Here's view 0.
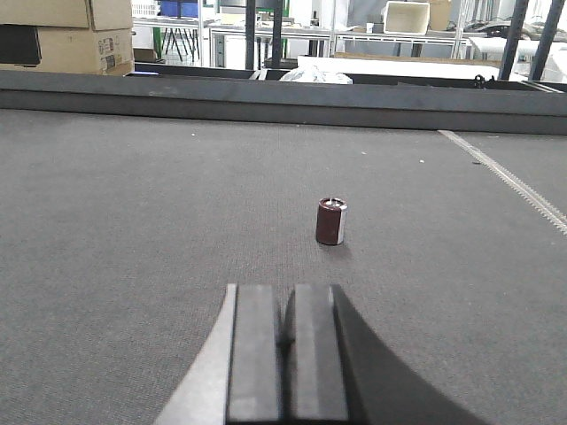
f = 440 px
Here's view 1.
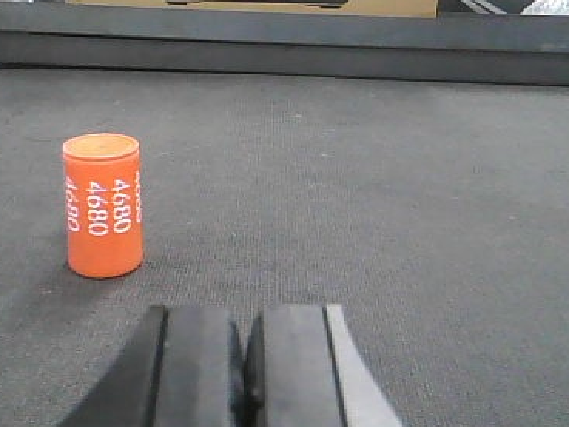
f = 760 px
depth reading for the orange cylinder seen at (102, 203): 43.4 cm.
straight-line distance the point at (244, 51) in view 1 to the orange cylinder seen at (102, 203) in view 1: 51.4 cm.
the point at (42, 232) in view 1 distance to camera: 50.9 cm.
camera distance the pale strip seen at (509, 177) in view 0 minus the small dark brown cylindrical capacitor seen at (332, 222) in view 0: 22.5 cm.
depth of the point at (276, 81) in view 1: 89.4 cm.
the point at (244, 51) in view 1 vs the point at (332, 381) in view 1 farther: The point at (244, 51) in view 1.
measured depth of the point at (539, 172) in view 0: 69.5 cm.
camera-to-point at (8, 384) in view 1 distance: 36.3 cm.
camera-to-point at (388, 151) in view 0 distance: 76.2 cm.
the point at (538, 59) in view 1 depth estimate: 92.3 cm.
